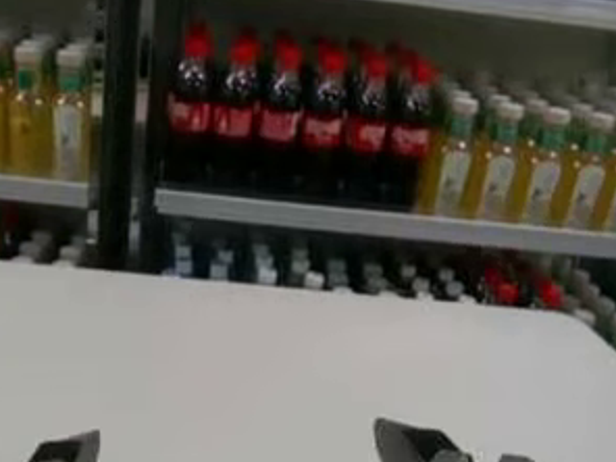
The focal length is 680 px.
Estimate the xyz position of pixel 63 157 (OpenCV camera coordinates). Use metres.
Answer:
(-0.392, -0.118, 1.064)

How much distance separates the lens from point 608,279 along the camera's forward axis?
4.570 feet

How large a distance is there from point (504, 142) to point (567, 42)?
415mm

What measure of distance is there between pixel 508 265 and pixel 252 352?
3.049 feet

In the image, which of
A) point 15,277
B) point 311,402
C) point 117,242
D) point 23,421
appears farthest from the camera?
point 117,242

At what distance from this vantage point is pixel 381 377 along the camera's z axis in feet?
1.644

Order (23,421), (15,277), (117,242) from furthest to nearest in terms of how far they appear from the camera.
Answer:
(117,242) > (15,277) > (23,421)

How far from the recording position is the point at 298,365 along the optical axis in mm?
500

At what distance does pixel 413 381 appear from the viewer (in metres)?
0.505

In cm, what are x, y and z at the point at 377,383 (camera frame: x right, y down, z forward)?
(4.9, 11.1, 49.4)

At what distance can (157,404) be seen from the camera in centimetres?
42.1

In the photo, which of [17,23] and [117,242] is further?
[17,23]

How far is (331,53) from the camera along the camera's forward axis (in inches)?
43.57

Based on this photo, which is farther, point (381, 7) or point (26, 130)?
point (381, 7)

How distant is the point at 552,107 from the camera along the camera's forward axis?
4.005ft

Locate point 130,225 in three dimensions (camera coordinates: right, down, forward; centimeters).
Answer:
(-27.3, -0.8, 102.2)

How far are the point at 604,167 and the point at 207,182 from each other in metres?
0.644

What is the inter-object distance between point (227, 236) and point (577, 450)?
947 mm

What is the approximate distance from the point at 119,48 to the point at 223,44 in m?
0.390

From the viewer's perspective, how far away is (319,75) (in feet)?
3.616

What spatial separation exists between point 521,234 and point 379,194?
0.237m

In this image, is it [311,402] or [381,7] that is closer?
[311,402]

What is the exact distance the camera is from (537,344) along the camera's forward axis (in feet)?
1.964
